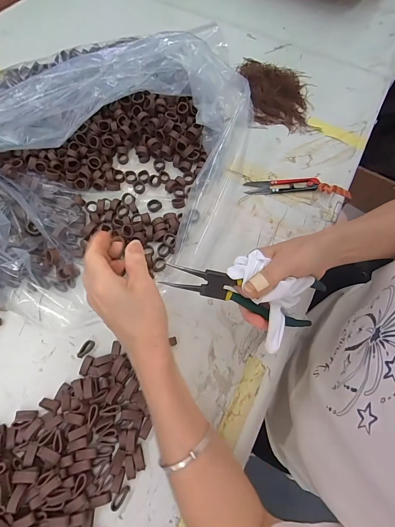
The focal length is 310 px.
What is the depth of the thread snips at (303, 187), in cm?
44.2
